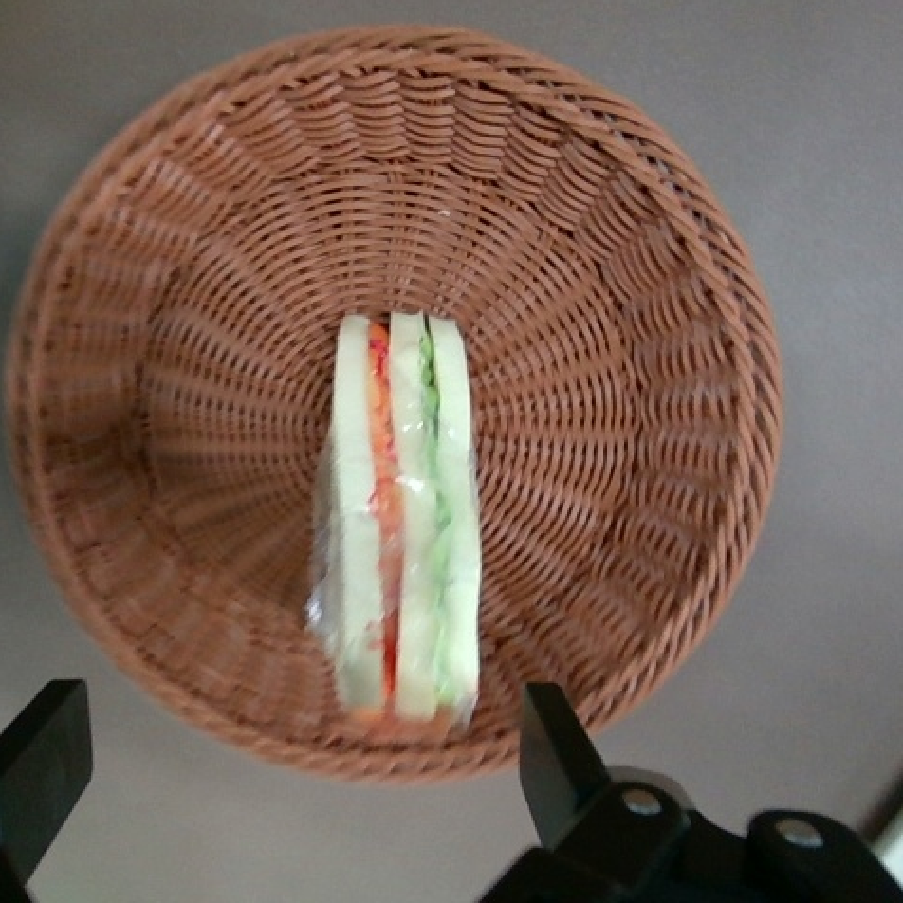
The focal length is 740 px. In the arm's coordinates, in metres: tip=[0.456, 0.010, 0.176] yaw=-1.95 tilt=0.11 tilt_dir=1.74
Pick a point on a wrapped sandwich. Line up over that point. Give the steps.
Wrapped sandwich: at (401, 515)
Going straight down, the gripper lands at: (349, 562)
Gap right in the picture ≈ 0.017 m
Gap up in the picture ≈ 0.012 m
Picture right, in the arm's axes = (cos(yaw), sin(yaw)) = (cos(-1.95), sin(-1.95)) = (-0.370, -0.929)
Picture up, in the arm's axes = (-sin(yaw), cos(yaw)) = (0.929, -0.370)
Move = gap right · picture right + gap up · picture up = 0.017 · (-0.370, -0.929) + 0.012 · (0.929, -0.370) = (0.005, -0.020) m
New position = tip + move = (0.456, 0.010) + (0.005, -0.020) = (0.461, -0.010) m
Length of the move = √(0.005² + (-0.020)²) = 0.021 m
Lined up before the move (within 0.02 m)? 0.021 ≥ 0.02, so no
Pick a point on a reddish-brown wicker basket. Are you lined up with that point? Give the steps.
Reddish-brown wicker basket: at (647, 315)
Going straight down, the gripper lands at: (349, 562)
Gap right in the picture ≈ 0.111 m
Gap up in the picture ≈ 0.076 m
Picture right, in the arm's axes = (cos(yaw), sin(yaw)) = (cos(-1.95), sin(-1.95)) = (-0.370, -0.929)
Picture up, in the arm's axes = (-sin(yaw), cos(yaw)) = (0.929, -0.370)
Move = gap right · picture right + gap up · picture up = 0.111 · (-0.370, -0.929) + 0.076 · (0.929, -0.370) = (0.030, -0.131) m
New position = tip + move = (0.456, 0.010) + (0.030, -0.131) = (0.486, -0.121) m
Length of the move = √(0.030² + (-0.131)²) = 0.134 m
Lined up (within 0.02 m)? 0.134 ≥ 0.02, so no
